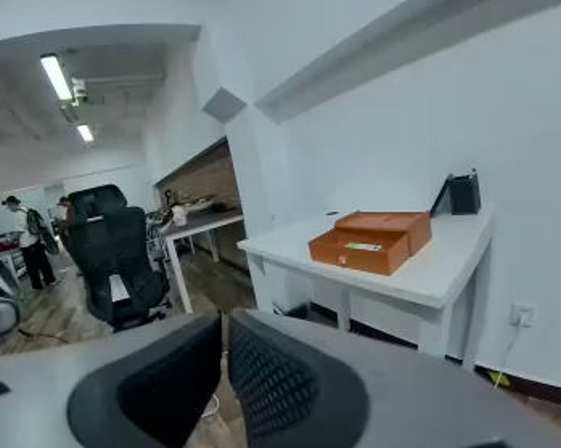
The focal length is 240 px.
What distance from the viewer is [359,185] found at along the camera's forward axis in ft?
3.947

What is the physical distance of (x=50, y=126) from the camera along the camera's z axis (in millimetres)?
3550

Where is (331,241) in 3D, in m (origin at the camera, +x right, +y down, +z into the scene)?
(0.158, 0.055, 0.769)

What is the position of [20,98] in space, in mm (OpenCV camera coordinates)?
(-4353, -2050, 2288)

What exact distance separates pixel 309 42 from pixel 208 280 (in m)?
2.545

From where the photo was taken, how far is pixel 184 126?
2765 mm

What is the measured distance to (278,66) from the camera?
114.4 centimetres

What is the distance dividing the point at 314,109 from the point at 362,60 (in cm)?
38.5

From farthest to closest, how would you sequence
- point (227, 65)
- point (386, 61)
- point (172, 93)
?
point (172, 93) > point (227, 65) > point (386, 61)

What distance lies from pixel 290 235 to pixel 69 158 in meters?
5.681

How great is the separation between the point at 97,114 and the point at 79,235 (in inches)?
166.51

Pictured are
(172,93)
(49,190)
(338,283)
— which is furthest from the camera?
(49,190)

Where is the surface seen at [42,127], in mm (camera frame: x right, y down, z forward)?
(-5189, -2030, 3474)

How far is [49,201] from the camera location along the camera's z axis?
3.752 metres

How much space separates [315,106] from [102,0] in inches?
61.30

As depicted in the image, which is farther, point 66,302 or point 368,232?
point 66,302

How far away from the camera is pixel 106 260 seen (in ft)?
3.979

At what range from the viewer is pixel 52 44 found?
86.8cm

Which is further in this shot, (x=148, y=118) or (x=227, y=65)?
(x=148, y=118)

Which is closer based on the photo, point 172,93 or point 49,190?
point 172,93

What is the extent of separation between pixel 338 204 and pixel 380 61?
2.408 feet

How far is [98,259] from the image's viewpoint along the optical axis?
3.868ft

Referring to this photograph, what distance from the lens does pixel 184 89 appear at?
97.06 inches
